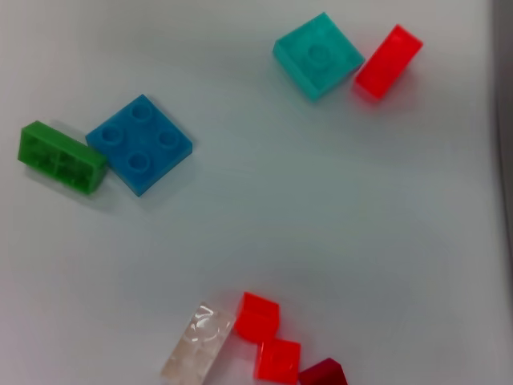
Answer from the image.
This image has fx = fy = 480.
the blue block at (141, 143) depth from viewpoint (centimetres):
20.2
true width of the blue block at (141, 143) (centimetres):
3.1
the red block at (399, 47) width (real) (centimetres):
1.5
